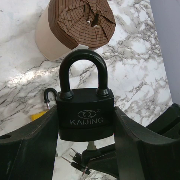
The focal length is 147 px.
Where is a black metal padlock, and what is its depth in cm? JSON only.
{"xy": [85, 108], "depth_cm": 12.9}
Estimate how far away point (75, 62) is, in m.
0.341
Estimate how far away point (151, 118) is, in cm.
51.9
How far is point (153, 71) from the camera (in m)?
0.544
